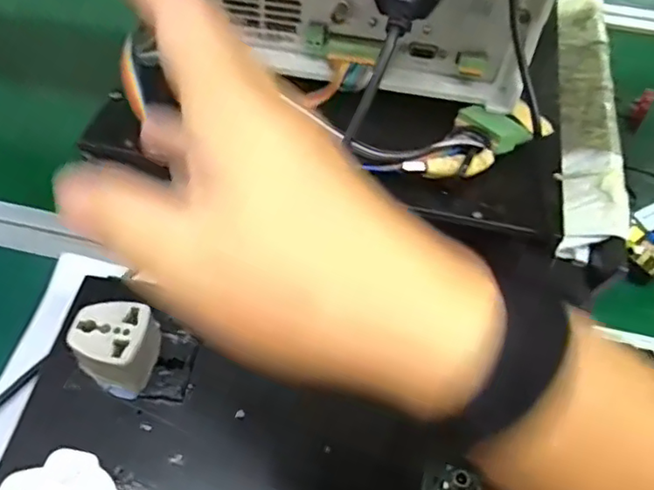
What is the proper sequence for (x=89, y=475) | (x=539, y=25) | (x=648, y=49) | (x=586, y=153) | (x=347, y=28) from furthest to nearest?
(x=648, y=49) → (x=586, y=153) → (x=347, y=28) → (x=539, y=25) → (x=89, y=475)

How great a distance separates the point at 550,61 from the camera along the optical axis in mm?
439

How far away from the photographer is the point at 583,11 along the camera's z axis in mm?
585

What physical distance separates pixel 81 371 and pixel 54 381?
0.014 m

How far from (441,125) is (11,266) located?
35.3 cm

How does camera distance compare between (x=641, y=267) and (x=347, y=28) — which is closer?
(x=347, y=28)

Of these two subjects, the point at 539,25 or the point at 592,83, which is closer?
the point at 539,25

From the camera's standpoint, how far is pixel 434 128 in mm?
387

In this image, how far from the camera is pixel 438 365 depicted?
14.1 cm

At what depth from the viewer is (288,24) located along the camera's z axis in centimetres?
38.0

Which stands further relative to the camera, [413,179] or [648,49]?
[648,49]

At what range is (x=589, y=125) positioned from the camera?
48.3 cm

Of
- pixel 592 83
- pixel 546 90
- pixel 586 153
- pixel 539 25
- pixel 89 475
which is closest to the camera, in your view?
pixel 89 475

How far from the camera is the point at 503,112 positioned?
372mm

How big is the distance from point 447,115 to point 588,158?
148mm

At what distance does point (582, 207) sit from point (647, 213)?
64 millimetres

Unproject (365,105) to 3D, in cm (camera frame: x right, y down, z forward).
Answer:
(2.1, -7.6, 32.1)

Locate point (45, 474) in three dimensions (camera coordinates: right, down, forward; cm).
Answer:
(-12.3, 10.0, 25.7)

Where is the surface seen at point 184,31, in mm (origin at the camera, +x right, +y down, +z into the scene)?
(-37, -55, 153)

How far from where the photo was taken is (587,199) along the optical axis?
17.24 inches

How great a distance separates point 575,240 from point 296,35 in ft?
0.800

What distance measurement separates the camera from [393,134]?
39.6cm

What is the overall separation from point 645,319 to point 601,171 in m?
0.543
